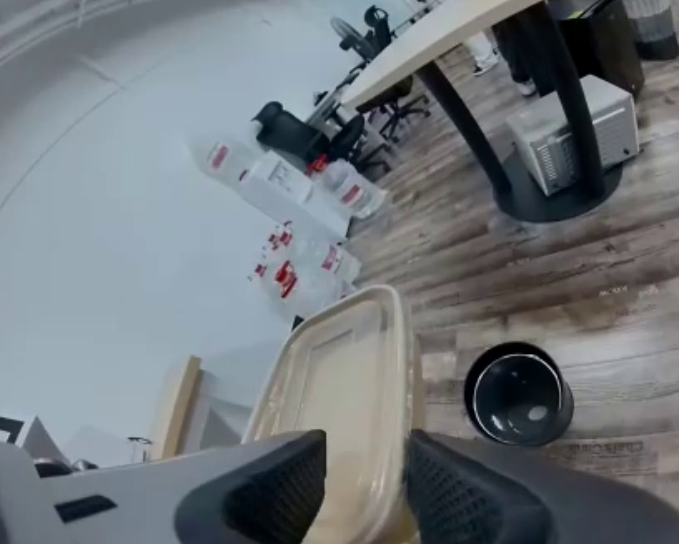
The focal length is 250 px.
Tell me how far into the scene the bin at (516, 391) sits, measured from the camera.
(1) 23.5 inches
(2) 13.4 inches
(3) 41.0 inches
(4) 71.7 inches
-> 1
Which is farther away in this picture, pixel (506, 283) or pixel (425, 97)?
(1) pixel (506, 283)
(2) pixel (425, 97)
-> 2
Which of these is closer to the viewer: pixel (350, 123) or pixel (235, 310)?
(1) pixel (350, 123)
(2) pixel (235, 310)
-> 2
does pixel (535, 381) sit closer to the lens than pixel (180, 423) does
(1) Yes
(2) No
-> 2
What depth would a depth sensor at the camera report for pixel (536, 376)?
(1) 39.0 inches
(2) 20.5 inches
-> 2
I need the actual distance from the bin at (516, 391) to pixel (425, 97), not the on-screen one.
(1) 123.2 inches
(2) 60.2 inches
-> 1
